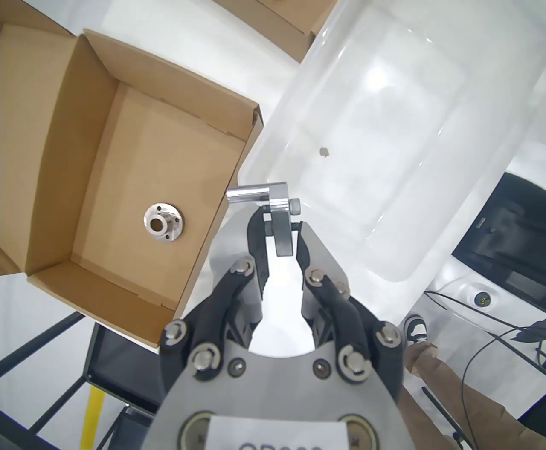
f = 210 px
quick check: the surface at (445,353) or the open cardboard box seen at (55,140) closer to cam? Going with the open cardboard box seen at (55,140).
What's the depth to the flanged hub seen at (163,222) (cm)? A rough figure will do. 27 centimetres from the camera.
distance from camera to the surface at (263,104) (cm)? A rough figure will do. Roughly 26 centimetres.
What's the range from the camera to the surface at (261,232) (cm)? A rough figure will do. 12 centimetres from the camera.
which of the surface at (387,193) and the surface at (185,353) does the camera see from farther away the surface at (387,193)
